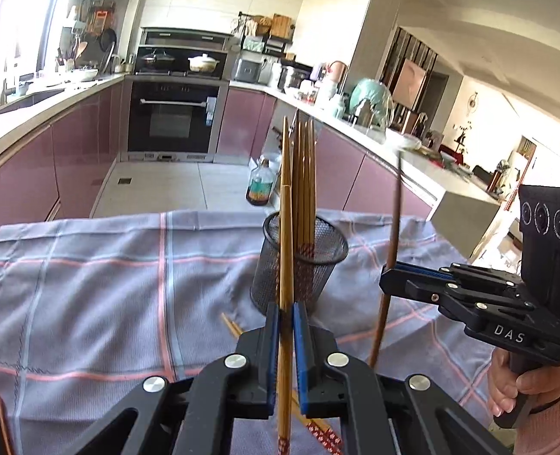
[INFO] Distance (the bamboo chopstick @ <284, 264>, the spot at pixel <149, 409>) (centimeters): 10.1
[INFO] the floor @ <228, 187> depth from viewpoint (centimeters): 209.6
[INFO] the grey checked cloth @ <110, 281> depth (from camera) (centimeters): 25.1
[INFO] farther item, the oven @ <172, 118> vs the bamboo chopstick @ <284, 264>: oven
[INFO] the spot at pixel <296, 143> camera distance (centimeters): 29.0
